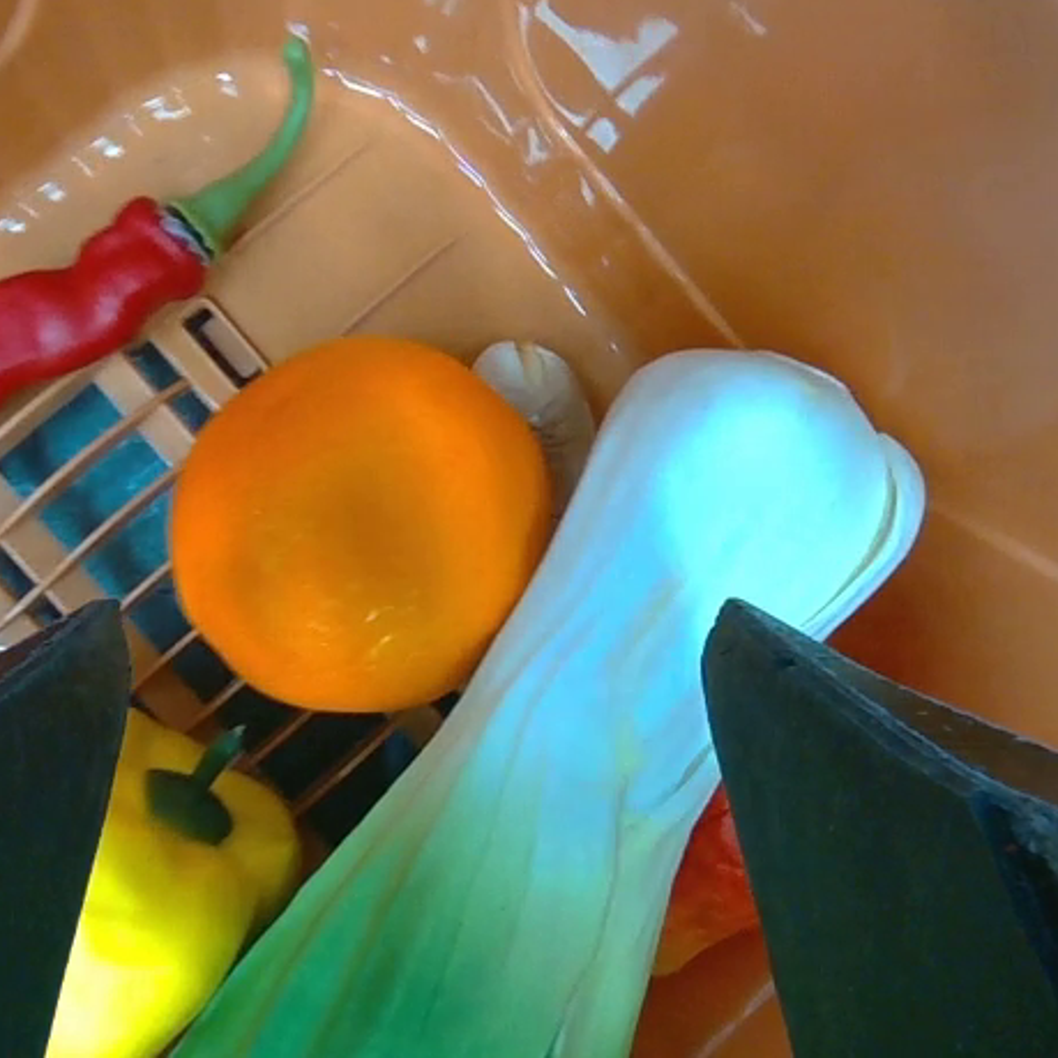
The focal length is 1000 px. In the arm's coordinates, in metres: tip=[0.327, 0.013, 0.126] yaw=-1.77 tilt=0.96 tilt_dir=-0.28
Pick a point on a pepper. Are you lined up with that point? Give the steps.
Pepper: at (47, 319)
Going straight down, the gripper lands at: (398, 613)
Error right in the image ≈ -0.073 m
Error up in the image ≈ 0.063 m
Image right, in the arm's axes = (cos(yaw), sin(yaw)) = (cos(-1.77), sin(-1.77)) = (-0.198, -0.980)
Image up, in the arm's axes = (-sin(yaw), cos(yaw)) = (0.980, -0.198)
Move = error right * image right + error up * image up = -0.073 * (-0.198, -0.980) + 0.063 * (0.980, -0.198) = (0.076, 0.059) m
Target = tip + move = (0.327, 0.013) + (0.076, 0.059) = (0.403, 0.072) m
Length of the move = sqrt(0.076^2 + 0.059^2) = 0.096 m
Lined up (within 0.02 m)? 0.096 >= 0.02, so no
